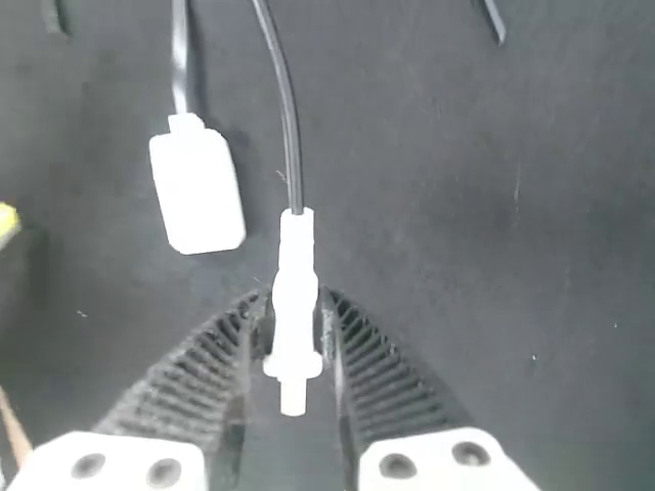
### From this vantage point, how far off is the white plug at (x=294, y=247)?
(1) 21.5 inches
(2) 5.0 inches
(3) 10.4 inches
2

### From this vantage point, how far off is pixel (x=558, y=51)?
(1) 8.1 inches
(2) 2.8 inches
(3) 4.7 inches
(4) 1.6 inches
1

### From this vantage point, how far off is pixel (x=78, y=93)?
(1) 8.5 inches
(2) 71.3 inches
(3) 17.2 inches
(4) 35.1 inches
1

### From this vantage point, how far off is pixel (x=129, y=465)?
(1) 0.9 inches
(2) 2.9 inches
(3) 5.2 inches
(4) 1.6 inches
2

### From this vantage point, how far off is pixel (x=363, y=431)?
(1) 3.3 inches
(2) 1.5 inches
1

